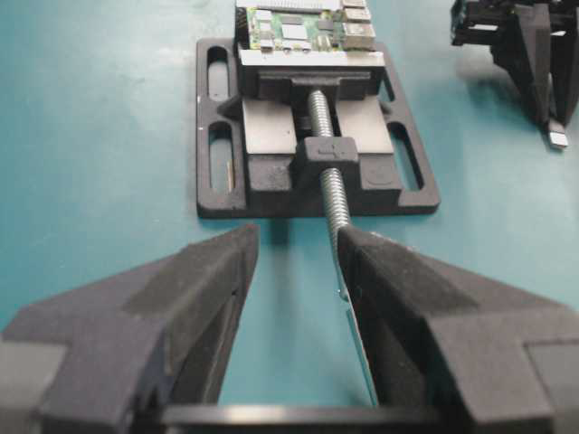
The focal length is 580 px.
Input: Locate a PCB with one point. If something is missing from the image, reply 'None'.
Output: (304, 23)
